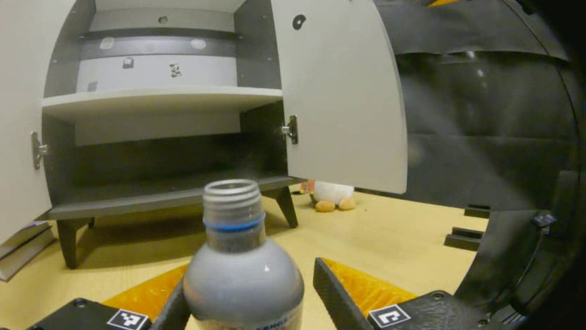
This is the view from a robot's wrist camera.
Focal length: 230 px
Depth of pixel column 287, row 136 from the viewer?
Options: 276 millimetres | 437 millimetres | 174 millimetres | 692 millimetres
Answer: 437 millimetres
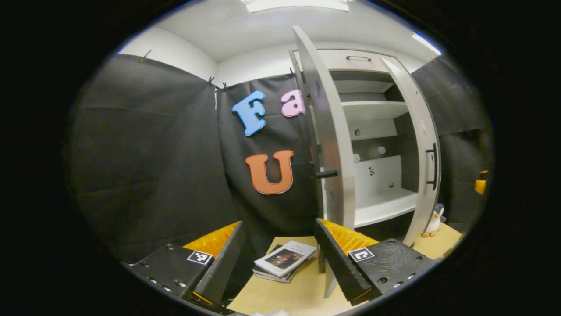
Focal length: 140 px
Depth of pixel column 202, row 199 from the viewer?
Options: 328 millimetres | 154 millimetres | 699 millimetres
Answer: 699 millimetres
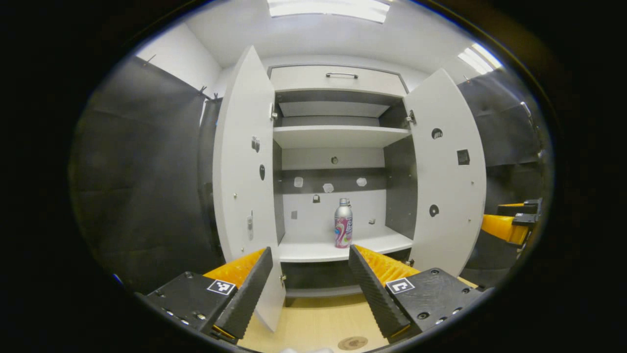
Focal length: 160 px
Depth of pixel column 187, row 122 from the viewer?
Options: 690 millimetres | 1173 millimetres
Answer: 690 millimetres
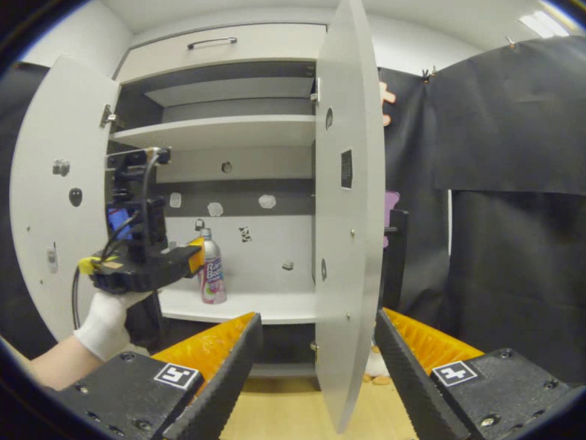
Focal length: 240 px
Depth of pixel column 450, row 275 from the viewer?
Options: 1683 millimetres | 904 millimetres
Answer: 904 millimetres
